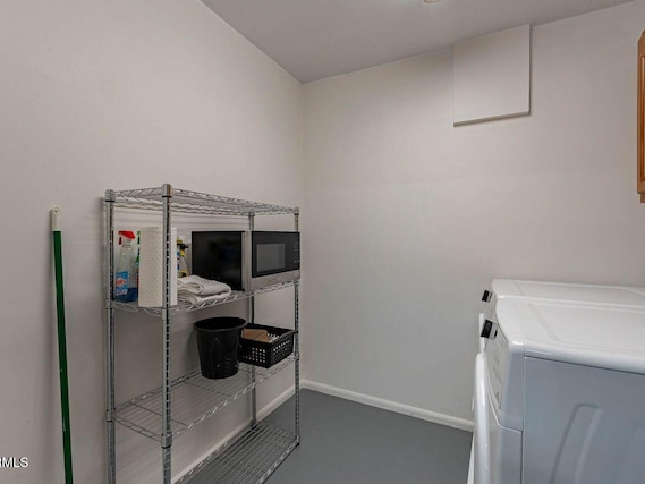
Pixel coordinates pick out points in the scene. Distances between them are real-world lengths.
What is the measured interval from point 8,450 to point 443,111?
259 cm

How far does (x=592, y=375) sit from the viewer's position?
2.37 feet

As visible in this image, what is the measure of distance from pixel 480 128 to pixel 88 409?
8.02 ft

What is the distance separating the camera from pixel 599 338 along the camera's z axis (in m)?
0.82

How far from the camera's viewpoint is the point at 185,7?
1.59m

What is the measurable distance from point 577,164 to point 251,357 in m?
2.05

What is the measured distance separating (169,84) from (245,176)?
0.66 m

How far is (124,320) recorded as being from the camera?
135 cm

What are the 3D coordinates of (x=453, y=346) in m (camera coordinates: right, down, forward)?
(0.84, 0.67, 2.13)

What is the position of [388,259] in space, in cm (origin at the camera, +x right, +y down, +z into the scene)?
(46, 12, 233)

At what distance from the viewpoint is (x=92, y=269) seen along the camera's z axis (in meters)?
1.23

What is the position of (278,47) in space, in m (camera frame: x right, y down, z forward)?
(-0.29, -1.26, 2.10)

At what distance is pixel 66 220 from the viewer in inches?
44.9

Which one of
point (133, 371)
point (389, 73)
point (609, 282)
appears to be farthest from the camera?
point (389, 73)

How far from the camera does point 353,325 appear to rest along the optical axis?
2.45 meters

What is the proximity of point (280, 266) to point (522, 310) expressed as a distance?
3.71 feet

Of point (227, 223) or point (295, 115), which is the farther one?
point (295, 115)

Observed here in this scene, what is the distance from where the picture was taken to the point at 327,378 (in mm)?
2564

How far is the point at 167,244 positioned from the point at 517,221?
1.90 meters

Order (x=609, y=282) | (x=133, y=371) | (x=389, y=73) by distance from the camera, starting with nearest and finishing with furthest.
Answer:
(x=133, y=371) → (x=609, y=282) → (x=389, y=73)

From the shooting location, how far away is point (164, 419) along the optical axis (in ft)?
3.72

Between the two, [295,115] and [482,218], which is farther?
[295,115]
